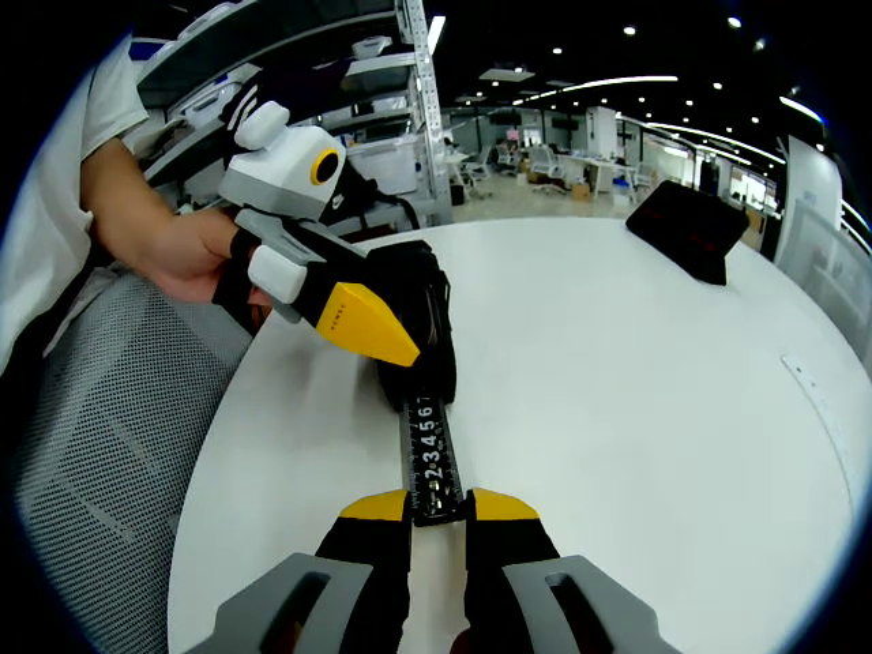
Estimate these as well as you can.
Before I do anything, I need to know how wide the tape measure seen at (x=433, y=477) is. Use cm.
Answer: Approx. 2.2 centimetres
